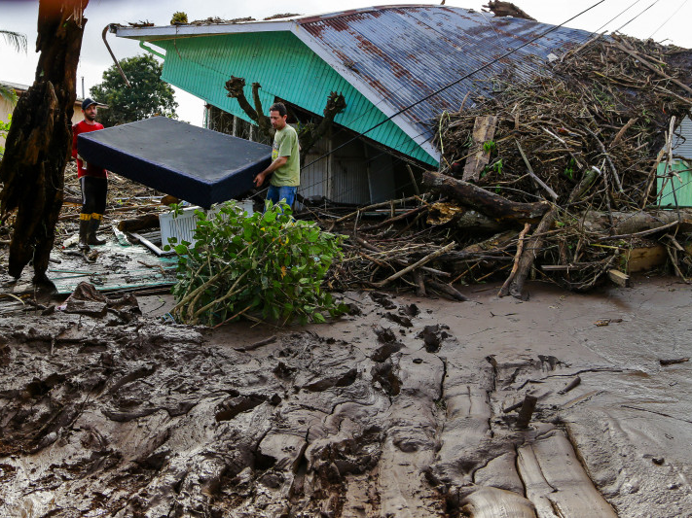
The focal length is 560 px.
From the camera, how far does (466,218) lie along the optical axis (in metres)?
7.81

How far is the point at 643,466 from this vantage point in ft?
8.97

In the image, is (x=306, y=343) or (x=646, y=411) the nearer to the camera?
(x=646, y=411)

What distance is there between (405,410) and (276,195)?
15.6 ft

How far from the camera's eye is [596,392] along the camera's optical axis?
12.2ft

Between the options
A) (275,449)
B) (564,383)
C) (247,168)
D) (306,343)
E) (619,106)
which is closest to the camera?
(275,449)

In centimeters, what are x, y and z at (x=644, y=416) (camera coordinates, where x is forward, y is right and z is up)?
(326, 175, -92)

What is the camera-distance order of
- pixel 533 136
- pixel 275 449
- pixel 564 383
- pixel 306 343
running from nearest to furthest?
pixel 275 449 < pixel 564 383 < pixel 306 343 < pixel 533 136

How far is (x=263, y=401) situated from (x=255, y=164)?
392 cm

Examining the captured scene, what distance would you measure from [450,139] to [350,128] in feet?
7.97

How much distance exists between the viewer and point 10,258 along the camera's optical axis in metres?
6.11

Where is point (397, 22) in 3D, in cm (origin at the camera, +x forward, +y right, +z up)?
(1346, 123, 565)

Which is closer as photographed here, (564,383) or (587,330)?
(564,383)

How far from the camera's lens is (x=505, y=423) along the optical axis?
3.28 meters

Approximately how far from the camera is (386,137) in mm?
10413

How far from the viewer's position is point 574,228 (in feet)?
23.5

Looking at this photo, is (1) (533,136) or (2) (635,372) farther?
(1) (533,136)

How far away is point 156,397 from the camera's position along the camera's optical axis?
3.59m

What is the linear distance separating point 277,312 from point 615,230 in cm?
502

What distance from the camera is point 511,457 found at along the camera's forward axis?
2.92 m

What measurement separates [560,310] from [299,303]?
9.63 ft

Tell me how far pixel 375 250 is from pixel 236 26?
6.85 meters

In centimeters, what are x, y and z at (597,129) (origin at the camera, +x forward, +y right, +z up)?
(972, 437, 226)
